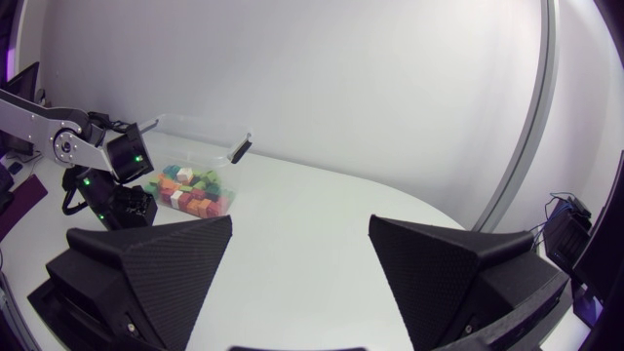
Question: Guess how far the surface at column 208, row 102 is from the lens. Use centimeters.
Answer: The camera is 73.9 centimeters from the surface at column 208, row 102.

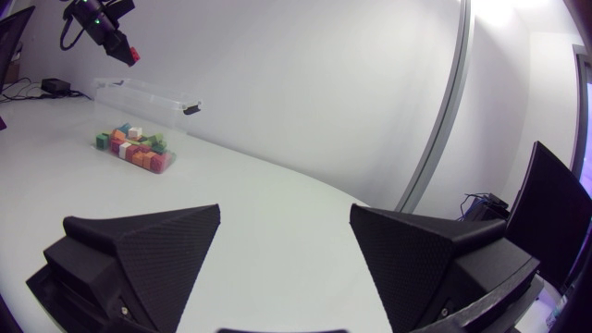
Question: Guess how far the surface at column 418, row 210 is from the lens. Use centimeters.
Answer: The camera is 92.9 centimeters from the surface at column 418, row 210.

